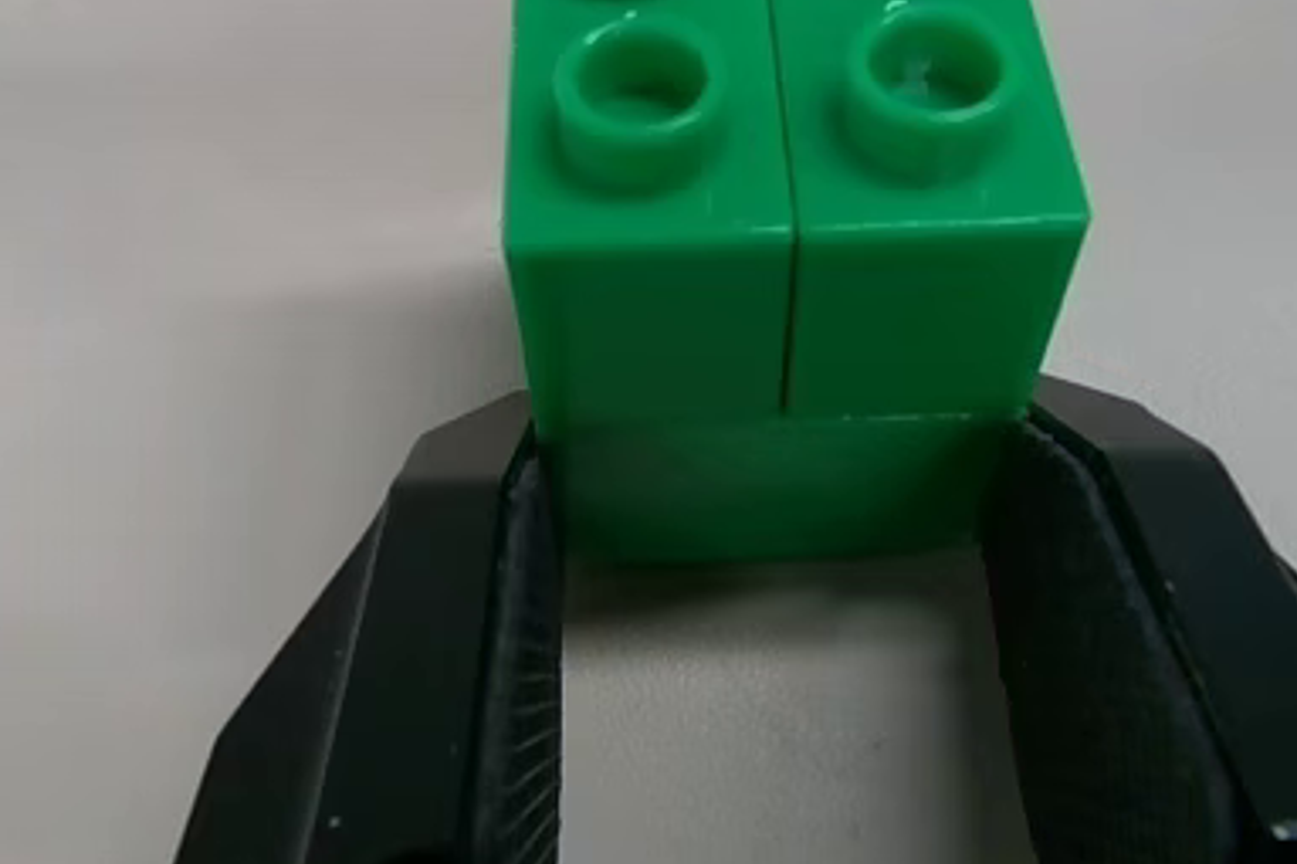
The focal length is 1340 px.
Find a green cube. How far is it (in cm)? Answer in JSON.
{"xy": [651, 232], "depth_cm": 7.6}
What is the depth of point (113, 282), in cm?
11.7
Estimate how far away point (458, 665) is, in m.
0.073
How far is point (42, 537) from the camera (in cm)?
10.2
